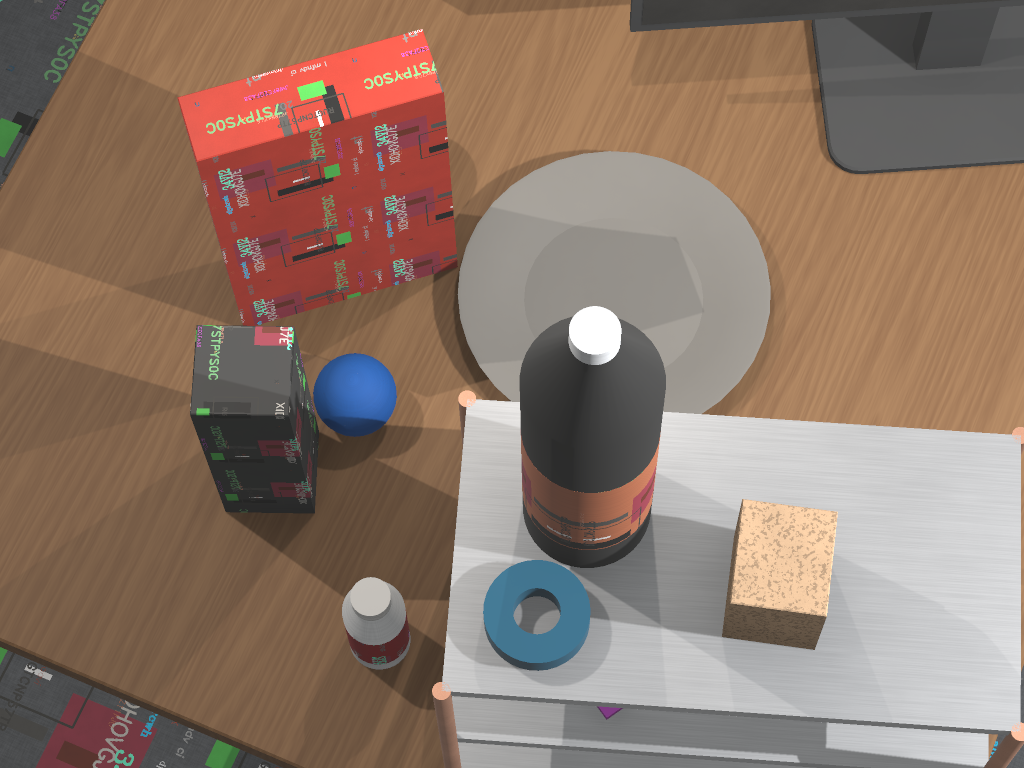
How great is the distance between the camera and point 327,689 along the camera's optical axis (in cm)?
196.1

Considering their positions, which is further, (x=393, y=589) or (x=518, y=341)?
(x=518, y=341)

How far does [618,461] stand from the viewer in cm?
152.1

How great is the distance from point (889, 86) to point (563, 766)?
649mm

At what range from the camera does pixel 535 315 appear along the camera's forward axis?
207.1cm

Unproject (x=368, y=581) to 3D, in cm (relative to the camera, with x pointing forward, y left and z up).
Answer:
(187.1, 10.7, -14.7)

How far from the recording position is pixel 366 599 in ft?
6.121

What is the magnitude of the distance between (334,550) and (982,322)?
0.562 meters

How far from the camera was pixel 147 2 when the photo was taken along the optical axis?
219.0 cm

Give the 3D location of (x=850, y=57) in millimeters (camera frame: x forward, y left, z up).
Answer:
(2150, -289, 279)

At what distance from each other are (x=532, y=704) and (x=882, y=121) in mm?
627

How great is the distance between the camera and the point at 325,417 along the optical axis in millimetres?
1999

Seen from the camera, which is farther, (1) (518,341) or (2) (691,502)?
(1) (518,341)

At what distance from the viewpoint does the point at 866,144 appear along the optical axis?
6.951 feet

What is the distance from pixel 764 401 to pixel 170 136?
0.552m

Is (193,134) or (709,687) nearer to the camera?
(709,687)

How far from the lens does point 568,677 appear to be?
1682mm
